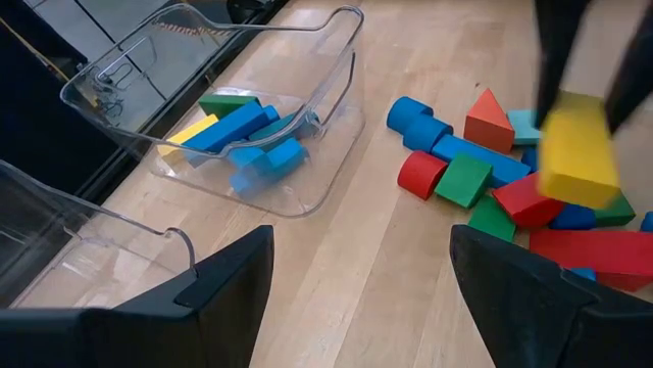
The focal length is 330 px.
Prompt: Suppose the yellow block at pixel (579,177) and the small blue block at pixel (406,107) swapped spots. In the image, which side of the small blue block at pixel (406,107) would the yellow block at pixel (579,177) then be on: right or left?
Response: left

Prompt: Sweeping across the image from its left edge, which of the yellow block at pixel (579,177) or the small blue block at pixel (406,107) would the gripper draw level with first?
Response: the small blue block

